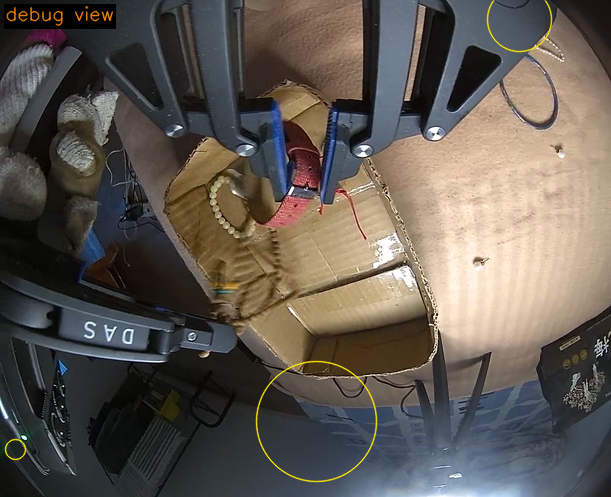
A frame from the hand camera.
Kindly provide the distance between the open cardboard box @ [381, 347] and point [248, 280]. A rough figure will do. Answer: 16 centimetres
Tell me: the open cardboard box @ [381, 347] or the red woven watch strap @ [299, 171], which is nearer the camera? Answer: the red woven watch strap
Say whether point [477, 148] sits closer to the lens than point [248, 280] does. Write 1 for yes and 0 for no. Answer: 1
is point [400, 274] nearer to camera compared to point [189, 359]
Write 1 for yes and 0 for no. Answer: 1
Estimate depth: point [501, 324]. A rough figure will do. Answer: 21 centimetres
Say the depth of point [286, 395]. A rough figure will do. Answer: 126 centimetres
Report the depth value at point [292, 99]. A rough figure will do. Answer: 14 centimetres
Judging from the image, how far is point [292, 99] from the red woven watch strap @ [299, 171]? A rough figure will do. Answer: 8 centimetres
